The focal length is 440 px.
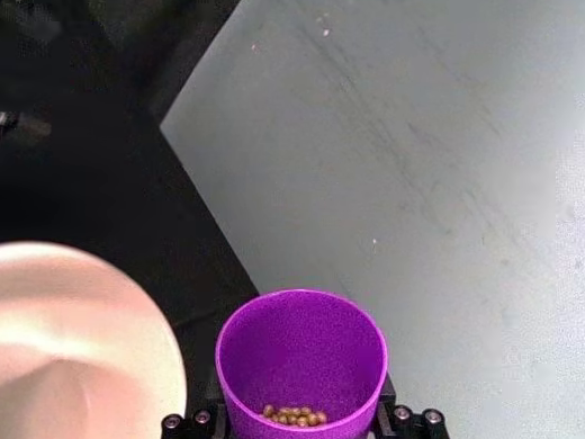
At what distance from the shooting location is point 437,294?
68.1 cm

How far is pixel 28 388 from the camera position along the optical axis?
239mm

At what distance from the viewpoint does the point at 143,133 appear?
49.7 cm

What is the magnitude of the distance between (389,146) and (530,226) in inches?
8.90

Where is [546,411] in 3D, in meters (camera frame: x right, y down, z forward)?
(0.348, 0.264, 0.624)

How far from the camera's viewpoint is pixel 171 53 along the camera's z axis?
29.51 inches

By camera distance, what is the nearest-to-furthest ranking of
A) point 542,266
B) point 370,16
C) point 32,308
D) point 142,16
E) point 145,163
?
point 32,308 < point 145,163 < point 542,266 < point 370,16 < point 142,16

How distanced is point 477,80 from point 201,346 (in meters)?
0.524

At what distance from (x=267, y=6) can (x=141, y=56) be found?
241 mm

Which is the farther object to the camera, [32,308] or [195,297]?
[195,297]

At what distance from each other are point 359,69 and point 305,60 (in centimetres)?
10.0

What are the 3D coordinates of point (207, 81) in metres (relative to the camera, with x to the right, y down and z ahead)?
(-0.167, -0.270, 0.858)

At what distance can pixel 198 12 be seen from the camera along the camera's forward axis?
72.5 cm

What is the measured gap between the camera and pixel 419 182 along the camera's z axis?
68.2cm

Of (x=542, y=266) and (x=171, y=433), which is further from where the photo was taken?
(x=542, y=266)

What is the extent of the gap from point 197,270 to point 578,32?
21.99 inches

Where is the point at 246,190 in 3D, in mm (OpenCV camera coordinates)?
(-86, -54, 830)

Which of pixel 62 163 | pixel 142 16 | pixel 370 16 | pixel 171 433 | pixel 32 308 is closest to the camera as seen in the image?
pixel 171 433

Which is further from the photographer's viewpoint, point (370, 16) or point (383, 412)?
point (370, 16)

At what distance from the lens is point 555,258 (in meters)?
0.607

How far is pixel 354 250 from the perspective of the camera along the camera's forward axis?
0.737 meters

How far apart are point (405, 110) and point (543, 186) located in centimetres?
21.7

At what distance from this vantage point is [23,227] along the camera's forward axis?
31.4 centimetres
